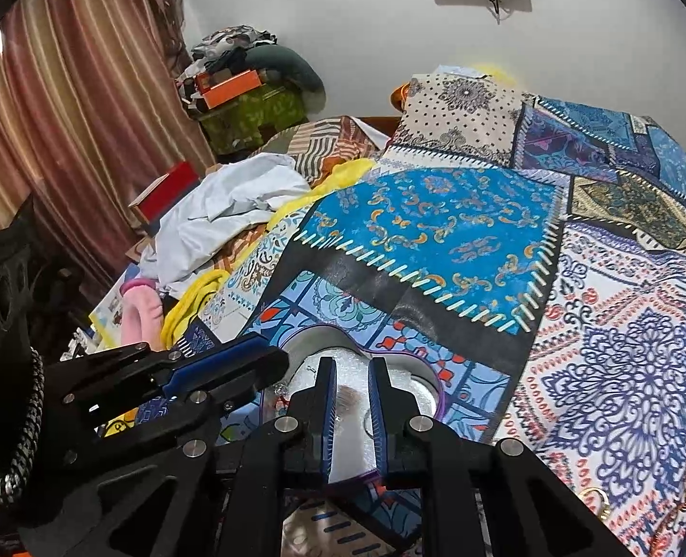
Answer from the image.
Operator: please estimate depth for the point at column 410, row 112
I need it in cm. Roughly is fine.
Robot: 49 cm
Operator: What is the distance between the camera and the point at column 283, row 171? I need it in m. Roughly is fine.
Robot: 0.81 m
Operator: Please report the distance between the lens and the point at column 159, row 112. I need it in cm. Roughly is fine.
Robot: 122 cm
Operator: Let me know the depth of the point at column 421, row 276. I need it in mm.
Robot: 215 mm
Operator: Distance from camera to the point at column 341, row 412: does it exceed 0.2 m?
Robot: No
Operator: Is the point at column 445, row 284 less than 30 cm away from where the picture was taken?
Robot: Yes
